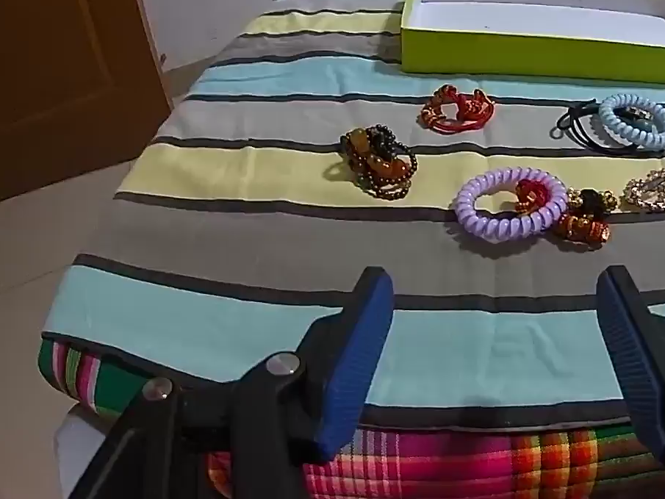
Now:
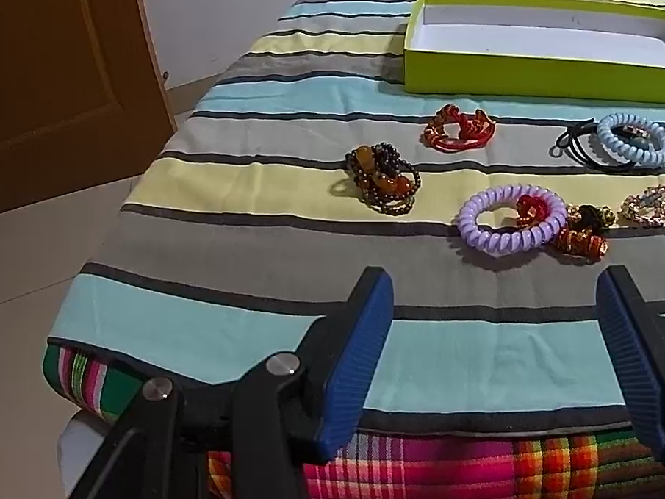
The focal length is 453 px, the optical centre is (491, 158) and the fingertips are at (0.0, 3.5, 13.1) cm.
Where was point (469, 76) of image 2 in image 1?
[468, 55]
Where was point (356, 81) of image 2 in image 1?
[351, 61]
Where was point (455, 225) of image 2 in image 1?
[452, 210]
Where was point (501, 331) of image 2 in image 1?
[499, 321]
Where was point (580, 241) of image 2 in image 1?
[582, 227]
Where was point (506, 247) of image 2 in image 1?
[505, 233]
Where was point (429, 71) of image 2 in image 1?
[427, 50]
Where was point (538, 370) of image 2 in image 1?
[536, 362]
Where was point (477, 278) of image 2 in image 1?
[475, 265]
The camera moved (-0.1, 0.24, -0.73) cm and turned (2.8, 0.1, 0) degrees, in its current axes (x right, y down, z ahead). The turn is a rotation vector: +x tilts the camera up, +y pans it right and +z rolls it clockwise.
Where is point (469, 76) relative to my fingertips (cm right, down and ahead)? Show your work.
Same point in image 1: (468, 55)
Lens distortion: small
Without the rotation = (468, 55) rotated by (-2.8, -0.1, 0) degrees = (467, 78)
Shift in x = 467 - 469 = -2 px, too small to triangulate
Depth ~ 32.2 cm
Right of the camera = (x - centre x) * depth / focal length = (469 - 491) * 32.2 / 453 = -1.6 cm
Down from the camera = (y - centre y) * depth / focal length = (76 - 158) * 32.2 / 453 = -5.8 cm
Offset = (right, down, depth) - fingertips = (-1.6, -5.8, 32.2) - (0.0, 3.5, 13.1) = (-1.6, -9.3, 19.1) cm
Between the fingers? no
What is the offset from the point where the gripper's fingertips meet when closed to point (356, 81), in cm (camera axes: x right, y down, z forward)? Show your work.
Same point in image 1: (351, 61)
Lens distortion: small
Without the rotation = (351, 61) rotated by (-2.8, -0.1, 0) degrees = (351, 84)
Shift in x = 351 - 356 = -5 px, too small to triangulate
Depth ~ 33.0 cm
Right of the camera ~ -10.3 cm
Down from the camera ~ -5.9 cm
Offset = (right, down, depth) - fingertips = (-10.3, -5.9, 33.0) - (0.0, 3.5, 13.1) = (-10.3, -9.4, 19.9) cm
Between the fingers? no
